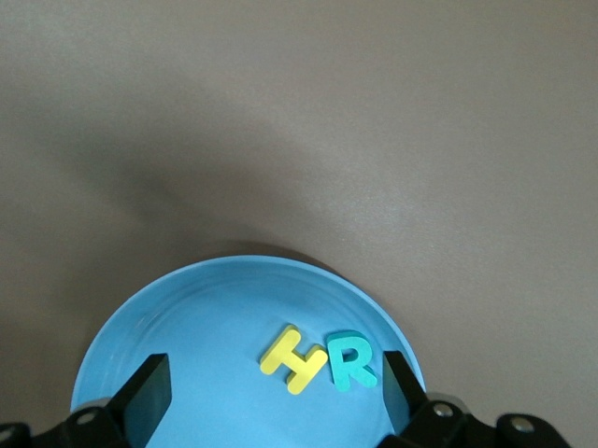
What's the depth of the point at (x=27, y=203) in this frame?
202 millimetres.
Pick the nearer of the point at (x=408, y=404) and the point at (x=92, y=133).
The point at (x=408, y=404).
Camera distance of the point at (x=91, y=179)?
203 millimetres.
